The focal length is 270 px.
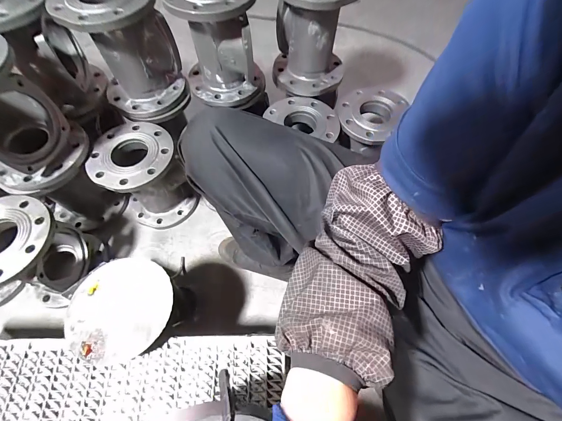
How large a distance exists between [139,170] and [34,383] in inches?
16.21

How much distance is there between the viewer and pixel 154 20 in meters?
0.553

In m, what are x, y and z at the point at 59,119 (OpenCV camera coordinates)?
(-0.468, -0.193, 0.570)

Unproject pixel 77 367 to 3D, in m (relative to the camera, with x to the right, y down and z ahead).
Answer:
(-0.335, 0.259, 0.443)

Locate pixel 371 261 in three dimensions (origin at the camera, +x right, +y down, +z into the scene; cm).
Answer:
(7.8, 4.4, 23.2)

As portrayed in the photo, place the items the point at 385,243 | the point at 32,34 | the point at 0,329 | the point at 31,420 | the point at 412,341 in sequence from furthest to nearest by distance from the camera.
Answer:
the point at 0,329 > the point at 32,34 > the point at 31,420 > the point at 412,341 > the point at 385,243

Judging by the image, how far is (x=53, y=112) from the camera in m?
0.538

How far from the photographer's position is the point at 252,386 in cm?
43.3

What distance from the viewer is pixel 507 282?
0.204 m

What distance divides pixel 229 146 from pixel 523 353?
0.356 metres

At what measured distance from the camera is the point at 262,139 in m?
0.369

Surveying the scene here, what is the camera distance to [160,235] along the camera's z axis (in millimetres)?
765

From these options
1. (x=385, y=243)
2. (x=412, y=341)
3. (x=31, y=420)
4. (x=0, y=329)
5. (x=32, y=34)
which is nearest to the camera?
(x=385, y=243)

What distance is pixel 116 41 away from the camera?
1.747 feet

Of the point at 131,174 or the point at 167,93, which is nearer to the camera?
the point at 131,174

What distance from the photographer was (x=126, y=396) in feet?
1.396

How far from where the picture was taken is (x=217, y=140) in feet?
1.166

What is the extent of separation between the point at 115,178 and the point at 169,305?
1.061 ft

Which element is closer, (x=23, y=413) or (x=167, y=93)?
(x=23, y=413)

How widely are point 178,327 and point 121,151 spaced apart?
422mm

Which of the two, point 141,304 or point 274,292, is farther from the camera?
point 274,292

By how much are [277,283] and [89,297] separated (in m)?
0.413

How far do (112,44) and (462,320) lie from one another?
0.739m
